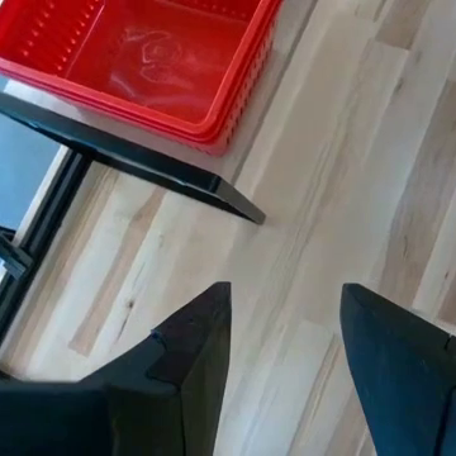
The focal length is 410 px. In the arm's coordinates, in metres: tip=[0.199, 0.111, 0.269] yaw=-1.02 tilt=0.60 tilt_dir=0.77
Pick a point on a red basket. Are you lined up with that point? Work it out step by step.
Red basket: at (153, 61)
Going straight down, the gripper lands at: (314, 322)
Gap right in the picture ~ -0.102 m
Gap up in the picture ~ 0.178 m
Picture right, in the arm's axes = (cos(yaw), sin(yaw)) = (cos(-1.02), sin(-1.02)) = (0.523, -0.852)
Picture up, in the arm's axes = (-sin(yaw), cos(yaw)) = (0.852, 0.523)
Move = gap right * picture right + gap up * picture up = -0.102 * (0.523, -0.852) + 0.178 * (0.852, 0.523) = (0.098, 0.180) m
Target = tip + move = (0.199, 0.111) + (0.098, 0.180) = (0.297, 0.291) m
Distance to move = sqrt(0.098**2 + 0.180**2) = 0.205 m
Lined up (within 0.02 m)? 0.205 >= 0.02, so no
